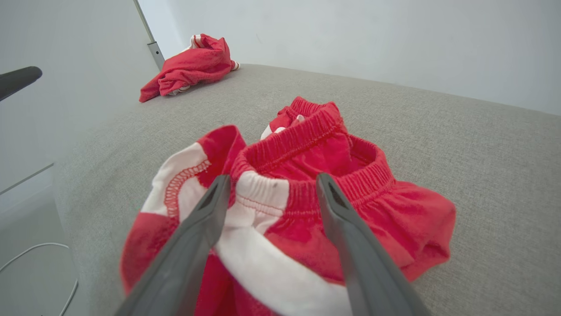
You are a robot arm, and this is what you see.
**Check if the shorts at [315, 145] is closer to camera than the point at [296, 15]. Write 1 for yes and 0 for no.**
1

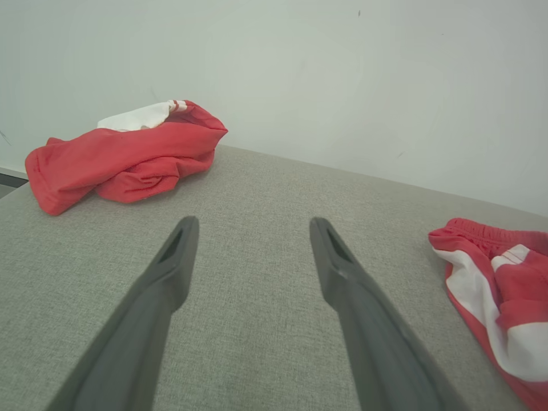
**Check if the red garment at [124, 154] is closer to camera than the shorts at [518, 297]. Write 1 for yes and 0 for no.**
0

